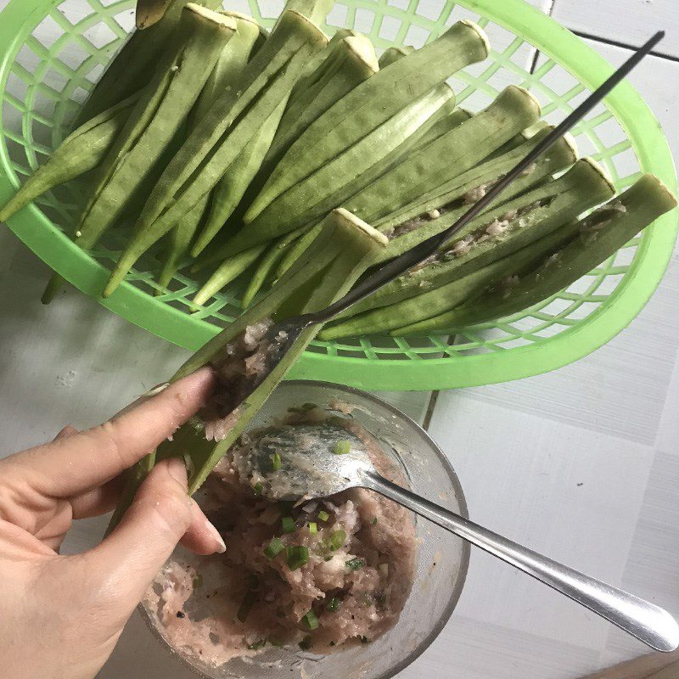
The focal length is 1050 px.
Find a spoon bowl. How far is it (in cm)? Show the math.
Location: (304, 461)
Opposite edges: (236, 462), (368, 459)
Apparent size = √((368 − 236)² + (462 − 459)²) = 132 px
Physical size ≈ 5.8 cm
Distance from the camera = focal length × physical size / apparent size = 1050 × 5.8 / 132 = 46.1 cm
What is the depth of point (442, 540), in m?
0.476
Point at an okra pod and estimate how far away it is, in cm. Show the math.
Location: (330, 291)
Opposite edges: (111, 528), (363, 225)
Apparent size = √((363 − 111)² + (528 − 225)²) = 394 px
Physical size ≈ 14.9 cm
Distance from the camera = focal length × physical size / apparent size = 1050 × 14.9 / 394 = 39.7 cm
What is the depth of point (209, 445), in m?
0.415
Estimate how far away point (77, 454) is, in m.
0.396
